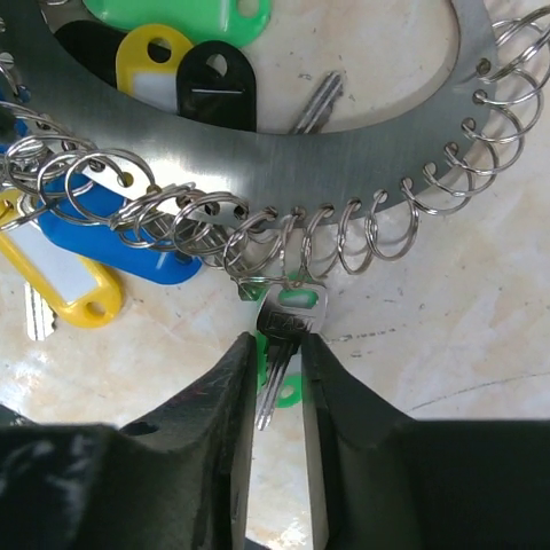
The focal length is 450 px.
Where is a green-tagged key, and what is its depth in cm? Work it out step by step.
Position in the image: (199, 20)
Edge pixels: (105, 24), (266, 24)
Span in the image = 266 - 105 = 161 px
Real span: about 4.2 cm
Distance from the camera = focal length * real span / span in the image = 450 * 4.2 / 161 = 11.7 cm
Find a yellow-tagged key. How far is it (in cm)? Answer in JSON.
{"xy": [76, 285], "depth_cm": 13.9}
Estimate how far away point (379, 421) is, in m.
0.076
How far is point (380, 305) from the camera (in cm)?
15.2
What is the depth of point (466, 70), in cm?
12.6
